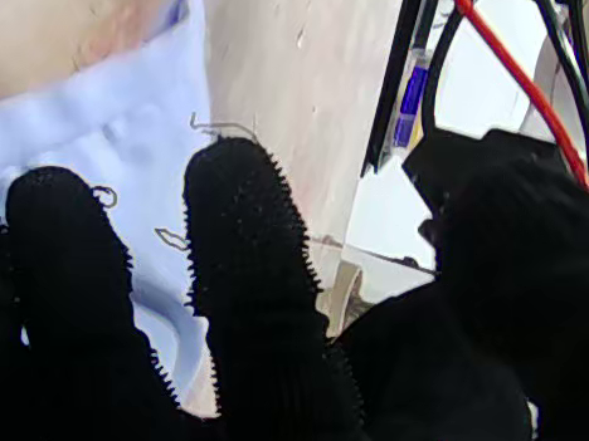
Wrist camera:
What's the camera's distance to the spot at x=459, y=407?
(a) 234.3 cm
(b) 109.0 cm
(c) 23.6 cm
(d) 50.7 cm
c
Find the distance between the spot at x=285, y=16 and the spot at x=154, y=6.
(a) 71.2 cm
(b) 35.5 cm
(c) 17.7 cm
c
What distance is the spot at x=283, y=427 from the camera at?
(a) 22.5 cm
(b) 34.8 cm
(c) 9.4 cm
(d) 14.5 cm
c
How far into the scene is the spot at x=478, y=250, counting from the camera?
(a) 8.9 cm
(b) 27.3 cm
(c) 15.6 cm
a
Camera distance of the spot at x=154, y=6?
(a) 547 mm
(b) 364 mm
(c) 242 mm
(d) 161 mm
c
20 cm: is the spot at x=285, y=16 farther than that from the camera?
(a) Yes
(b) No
a
